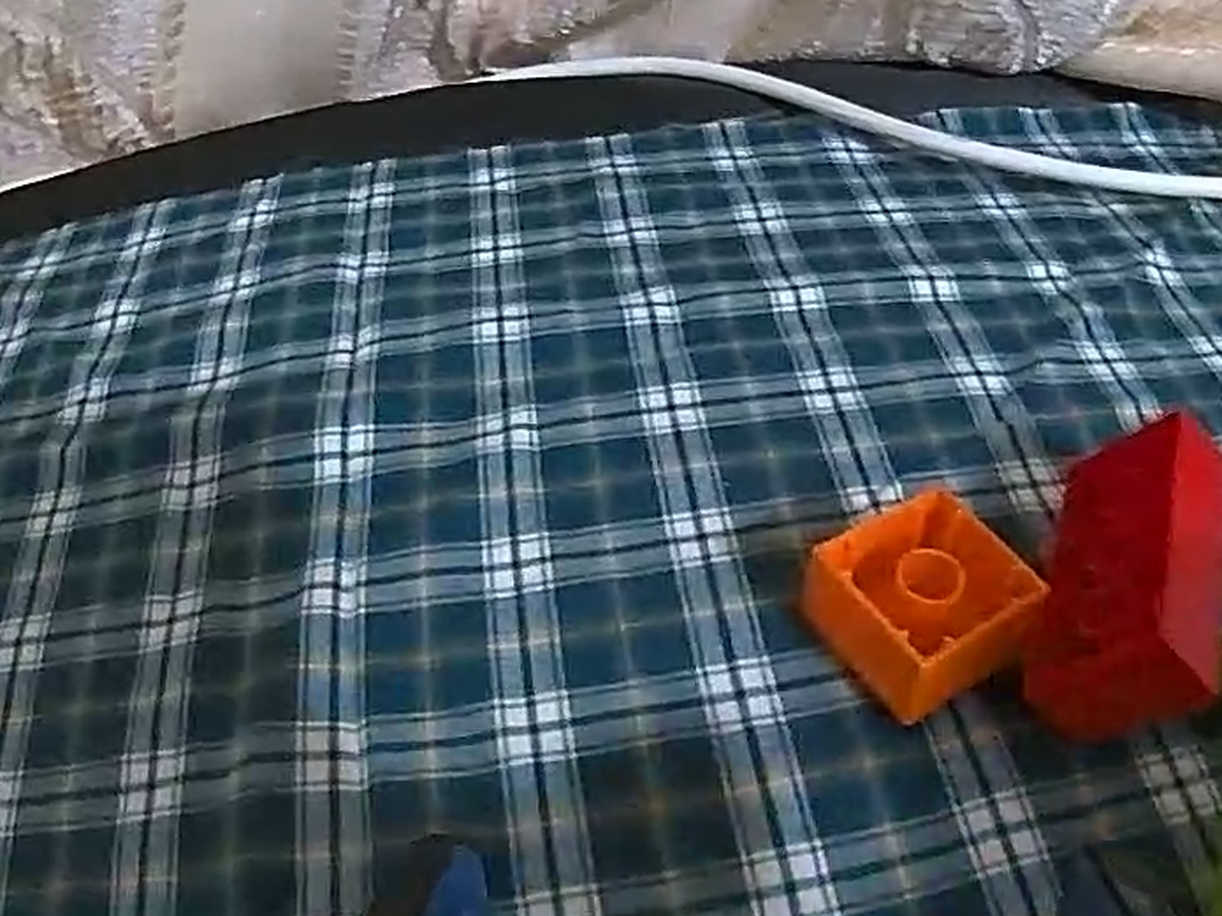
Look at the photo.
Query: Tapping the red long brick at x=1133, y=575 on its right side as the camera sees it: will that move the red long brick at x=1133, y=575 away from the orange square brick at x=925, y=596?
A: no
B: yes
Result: A
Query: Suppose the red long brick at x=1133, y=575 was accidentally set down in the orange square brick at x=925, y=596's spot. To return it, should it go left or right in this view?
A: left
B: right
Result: B
